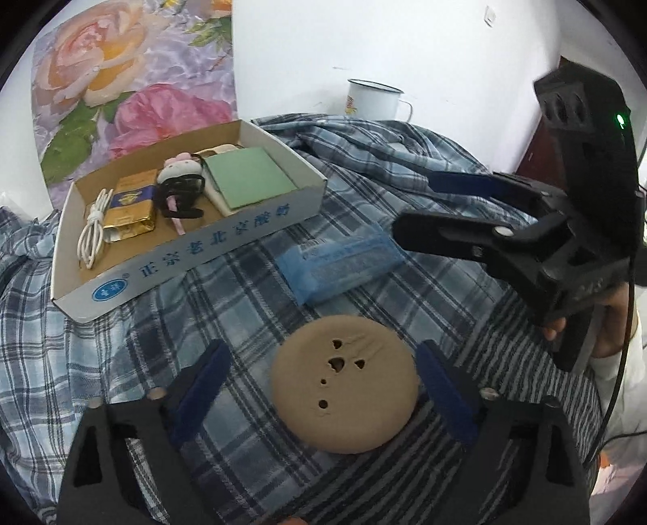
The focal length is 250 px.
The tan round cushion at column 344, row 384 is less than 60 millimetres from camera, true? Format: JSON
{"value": false}

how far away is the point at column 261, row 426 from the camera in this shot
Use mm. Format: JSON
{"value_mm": 113}

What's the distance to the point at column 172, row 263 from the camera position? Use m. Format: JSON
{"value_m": 0.149}

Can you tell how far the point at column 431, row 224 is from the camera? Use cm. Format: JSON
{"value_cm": 9.4}

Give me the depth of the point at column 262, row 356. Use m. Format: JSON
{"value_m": 0.139}

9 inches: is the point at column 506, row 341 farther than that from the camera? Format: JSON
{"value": false}

